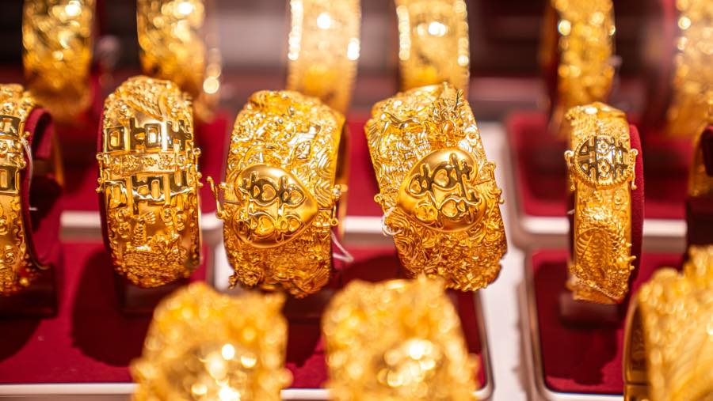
Question: which of the surface at x=8, y=212 and the surface at x=669, y=96 does the camera see from farther away
Answer: surface at x=669, y=96

Question: please estimate depth for the gold jewelry seen at x=150, y=182
[inches]
Answer: 14.8

Question: Estimate depth: the surface at x=695, y=114. [inches]
Answer: 17.2

